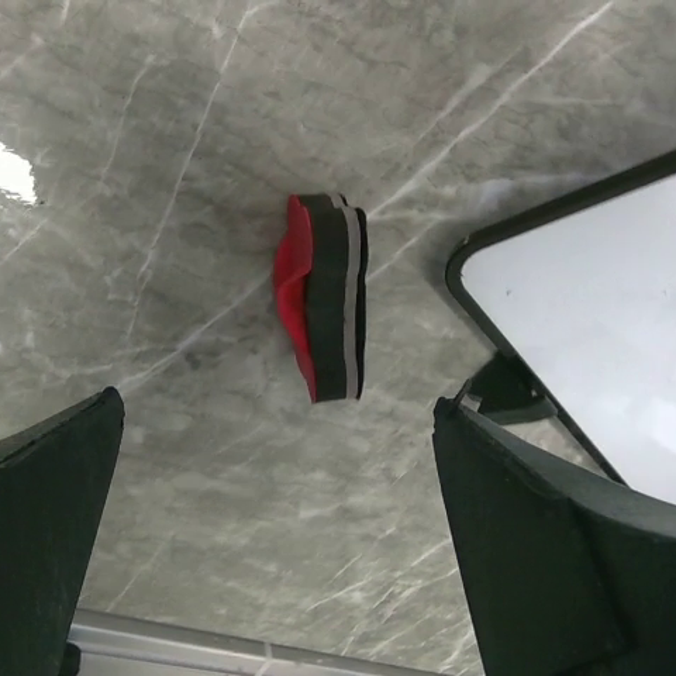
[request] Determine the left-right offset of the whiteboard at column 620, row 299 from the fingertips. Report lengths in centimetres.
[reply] right by 12
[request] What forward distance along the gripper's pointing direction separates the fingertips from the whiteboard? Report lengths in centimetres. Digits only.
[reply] 5
